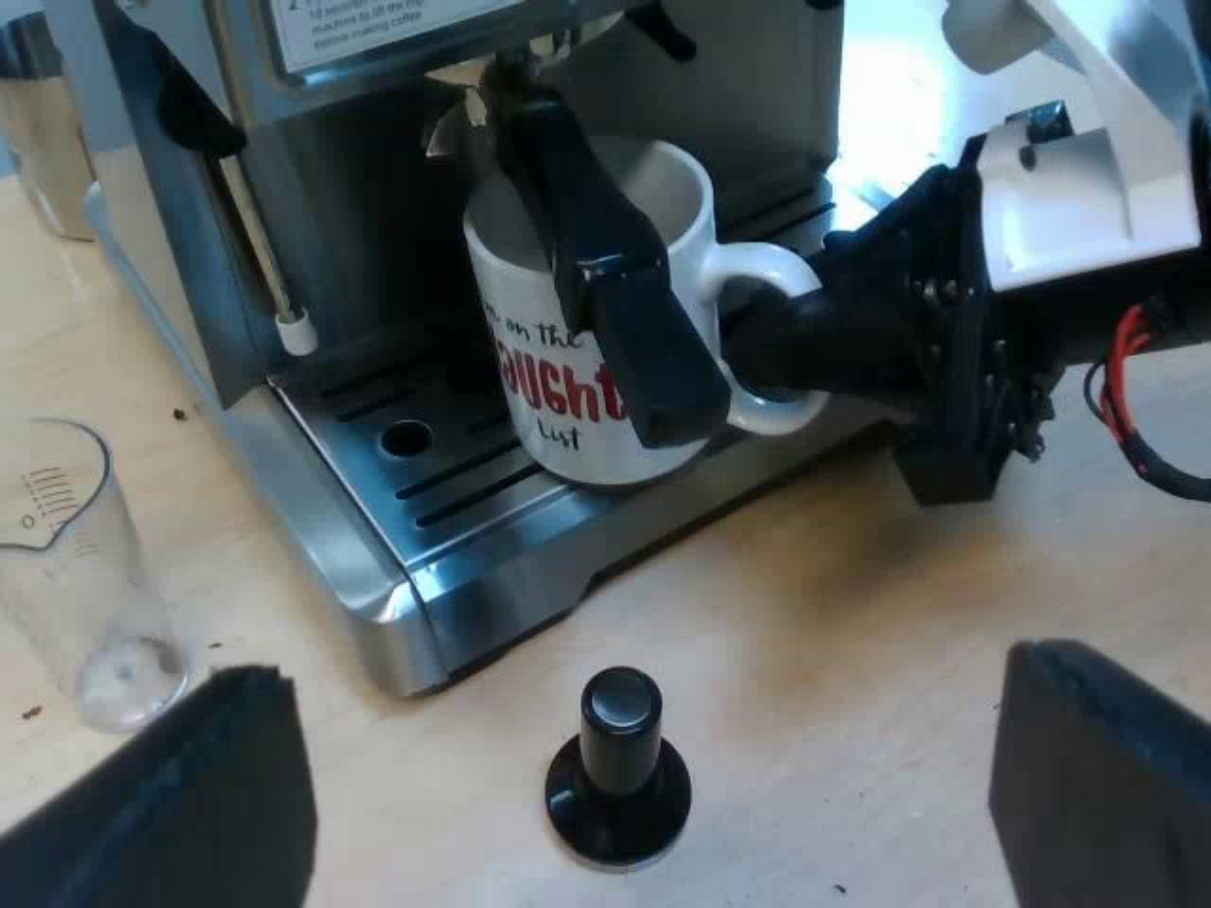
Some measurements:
1. Picture a shutter sliding up over the image from the bottom. Which gets covered first: the black-knobbed tamper at <619, 767> or the white mug at <549, 379>?
The black-knobbed tamper
2. If the image is read out row by row starting from the top, is the white mug at <549, 379> reached before the black-knobbed tamper at <619, 767>?
Yes
